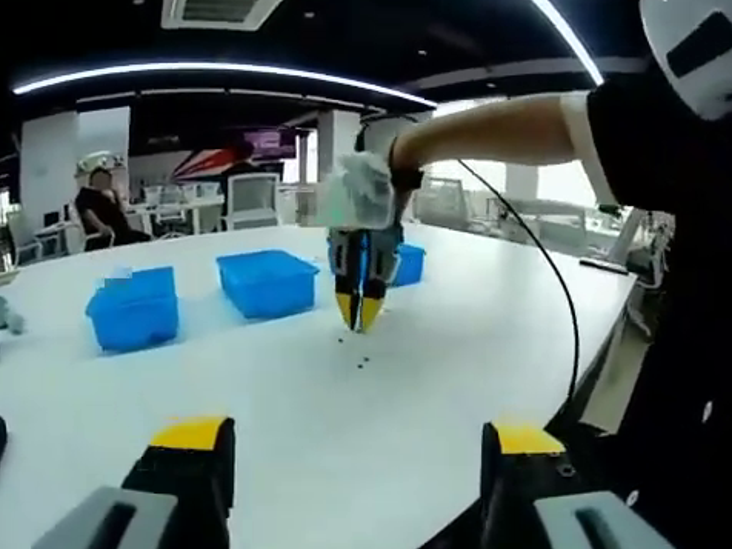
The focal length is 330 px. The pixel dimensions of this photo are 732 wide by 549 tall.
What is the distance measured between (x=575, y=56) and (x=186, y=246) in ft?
13.49

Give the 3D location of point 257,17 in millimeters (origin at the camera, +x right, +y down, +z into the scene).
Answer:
(-847, -2106, 1918)

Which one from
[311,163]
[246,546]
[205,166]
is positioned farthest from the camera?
[311,163]

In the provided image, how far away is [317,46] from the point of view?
9.742 ft

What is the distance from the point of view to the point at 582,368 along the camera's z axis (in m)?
0.29

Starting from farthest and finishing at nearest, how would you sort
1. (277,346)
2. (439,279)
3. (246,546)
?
(439,279) > (277,346) > (246,546)

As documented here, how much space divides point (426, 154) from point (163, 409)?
0.36 metres

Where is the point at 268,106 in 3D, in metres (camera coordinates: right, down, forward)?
(-1.532, -2.696, 4.534)

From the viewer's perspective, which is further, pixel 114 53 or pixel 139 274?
pixel 114 53

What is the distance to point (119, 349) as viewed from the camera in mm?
292

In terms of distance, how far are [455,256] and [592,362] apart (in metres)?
0.50

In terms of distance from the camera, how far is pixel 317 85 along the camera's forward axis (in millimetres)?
4090

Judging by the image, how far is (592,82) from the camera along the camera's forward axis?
300.5cm

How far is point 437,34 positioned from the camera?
2705 mm

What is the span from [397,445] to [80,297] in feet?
1.95

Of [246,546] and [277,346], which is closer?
[246,546]

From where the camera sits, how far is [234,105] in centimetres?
424.5

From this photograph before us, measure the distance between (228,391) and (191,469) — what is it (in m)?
0.21

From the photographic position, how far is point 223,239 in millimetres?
934

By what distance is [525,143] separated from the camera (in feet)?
0.90

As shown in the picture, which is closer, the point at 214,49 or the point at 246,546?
the point at 246,546

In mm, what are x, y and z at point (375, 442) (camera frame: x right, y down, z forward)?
(8, 121, 212)

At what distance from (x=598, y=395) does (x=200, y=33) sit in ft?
13.60
